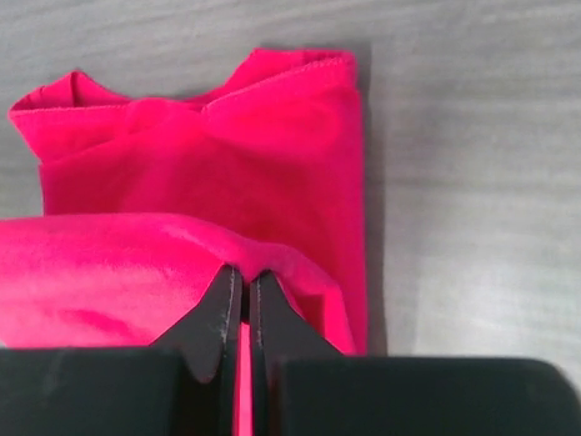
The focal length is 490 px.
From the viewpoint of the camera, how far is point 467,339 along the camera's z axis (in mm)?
227

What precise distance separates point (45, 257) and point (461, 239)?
0.175 metres

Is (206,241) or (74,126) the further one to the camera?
(74,126)

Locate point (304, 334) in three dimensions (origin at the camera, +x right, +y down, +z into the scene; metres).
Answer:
(0.002, 0.021, 0.090)

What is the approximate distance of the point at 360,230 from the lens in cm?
22.6

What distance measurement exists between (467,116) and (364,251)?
7.7 cm

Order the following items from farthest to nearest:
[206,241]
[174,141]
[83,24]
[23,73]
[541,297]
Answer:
[23,73] > [83,24] > [174,141] > [541,297] > [206,241]

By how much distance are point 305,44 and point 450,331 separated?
0.486 feet

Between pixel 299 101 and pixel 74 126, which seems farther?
pixel 74 126

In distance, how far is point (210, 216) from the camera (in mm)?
246

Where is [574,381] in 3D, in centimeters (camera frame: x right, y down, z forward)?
(11.8, 6.9, 21.2)

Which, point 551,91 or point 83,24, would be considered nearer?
point 551,91

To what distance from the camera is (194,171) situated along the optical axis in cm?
25.1

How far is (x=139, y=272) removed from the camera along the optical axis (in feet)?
0.576

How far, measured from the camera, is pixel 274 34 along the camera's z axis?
0.758 ft

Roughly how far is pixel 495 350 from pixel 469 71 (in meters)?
0.121

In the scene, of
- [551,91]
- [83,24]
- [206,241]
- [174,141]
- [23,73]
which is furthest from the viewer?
[23,73]

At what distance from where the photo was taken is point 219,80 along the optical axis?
0.250 metres

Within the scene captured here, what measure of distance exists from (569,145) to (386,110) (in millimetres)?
71

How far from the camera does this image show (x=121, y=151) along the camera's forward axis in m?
0.272

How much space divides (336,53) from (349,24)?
13mm

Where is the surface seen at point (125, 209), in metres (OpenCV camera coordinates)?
(-0.092, -0.005, 0.267)

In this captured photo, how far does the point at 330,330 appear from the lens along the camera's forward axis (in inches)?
8.01
